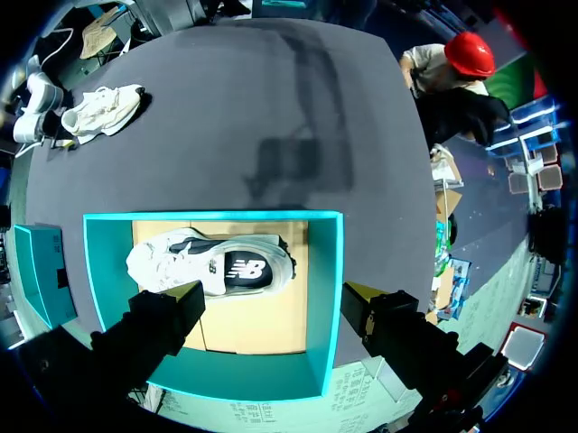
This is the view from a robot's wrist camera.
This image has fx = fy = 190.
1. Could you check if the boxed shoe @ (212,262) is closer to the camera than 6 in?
No
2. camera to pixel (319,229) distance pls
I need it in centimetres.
Around 28 cm
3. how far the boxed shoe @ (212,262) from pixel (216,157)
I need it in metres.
Around 0.20 m
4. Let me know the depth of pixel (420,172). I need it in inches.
Around 14 in
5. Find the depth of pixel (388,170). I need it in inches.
Around 14 in
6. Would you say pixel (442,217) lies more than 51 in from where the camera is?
No
